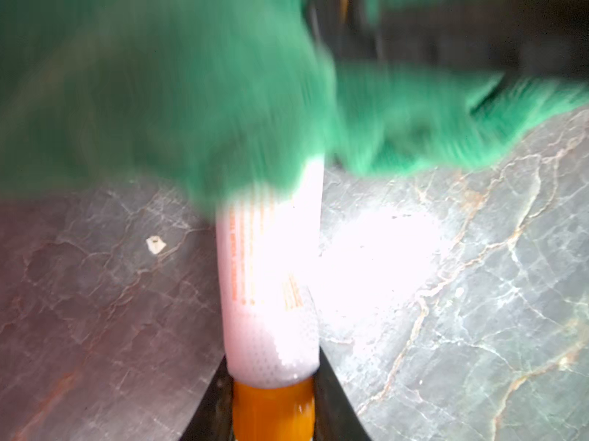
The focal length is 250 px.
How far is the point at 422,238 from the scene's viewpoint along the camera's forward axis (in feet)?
0.38

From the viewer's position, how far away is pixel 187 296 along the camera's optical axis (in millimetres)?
102

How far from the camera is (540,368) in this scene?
0.13 metres

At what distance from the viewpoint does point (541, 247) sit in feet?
0.42

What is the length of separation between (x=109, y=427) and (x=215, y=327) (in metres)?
0.06

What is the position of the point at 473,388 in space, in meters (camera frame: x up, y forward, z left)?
(-0.077, 0.129, -0.086)

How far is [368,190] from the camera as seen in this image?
4.34 inches

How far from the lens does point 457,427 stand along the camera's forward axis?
0.13 metres

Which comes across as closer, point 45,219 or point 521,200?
point 45,219

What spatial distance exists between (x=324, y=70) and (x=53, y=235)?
0.12 m

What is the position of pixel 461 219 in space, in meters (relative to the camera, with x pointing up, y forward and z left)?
(0.000, 0.119, -0.074)

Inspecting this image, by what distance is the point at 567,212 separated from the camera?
0.417 feet

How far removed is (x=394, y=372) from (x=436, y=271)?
0.05m

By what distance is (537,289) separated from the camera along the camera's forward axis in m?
0.13

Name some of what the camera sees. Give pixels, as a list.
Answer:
- tube (266, 286)

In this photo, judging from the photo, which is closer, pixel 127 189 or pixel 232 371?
pixel 232 371

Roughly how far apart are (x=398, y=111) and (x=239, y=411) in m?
0.09

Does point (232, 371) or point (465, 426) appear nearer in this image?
point (232, 371)
